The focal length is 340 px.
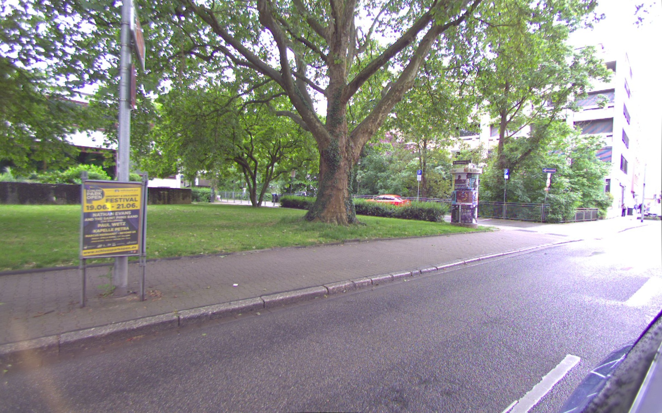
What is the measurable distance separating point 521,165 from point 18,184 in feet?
106

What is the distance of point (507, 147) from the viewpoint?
26.6m

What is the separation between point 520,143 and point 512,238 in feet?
52.7

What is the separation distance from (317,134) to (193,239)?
5.43 m

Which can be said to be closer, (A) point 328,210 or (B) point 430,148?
(A) point 328,210

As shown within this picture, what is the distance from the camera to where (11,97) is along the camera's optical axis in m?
11.9

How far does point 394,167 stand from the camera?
32.1 m

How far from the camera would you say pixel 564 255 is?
32.4 feet

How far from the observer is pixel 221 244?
26.5ft

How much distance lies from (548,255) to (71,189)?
25.1 metres

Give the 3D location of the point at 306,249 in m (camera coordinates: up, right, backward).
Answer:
(-1.15, -0.52, -8.69)

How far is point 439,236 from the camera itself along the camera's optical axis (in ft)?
41.3

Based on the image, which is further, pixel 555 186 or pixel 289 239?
pixel 555 186

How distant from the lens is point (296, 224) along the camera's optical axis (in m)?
11.8

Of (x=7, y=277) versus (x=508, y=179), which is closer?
(x=7, y=277)

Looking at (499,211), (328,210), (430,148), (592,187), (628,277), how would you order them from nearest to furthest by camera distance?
1. (628,277)
2. (328,210)
3. (499,211)
4. (592,187)
5. (430,148)

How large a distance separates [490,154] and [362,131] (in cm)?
2587

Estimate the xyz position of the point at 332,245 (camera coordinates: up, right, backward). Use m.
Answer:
(-1.13, 0.15, -9.43)

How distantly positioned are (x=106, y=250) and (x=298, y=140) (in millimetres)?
21887

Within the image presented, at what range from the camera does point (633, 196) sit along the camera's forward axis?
51497mm

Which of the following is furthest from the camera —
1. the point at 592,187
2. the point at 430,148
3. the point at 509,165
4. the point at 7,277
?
the point at 430,148

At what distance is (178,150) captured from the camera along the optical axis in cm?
2158

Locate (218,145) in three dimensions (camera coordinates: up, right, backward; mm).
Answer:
(3275, -6435, -20337)
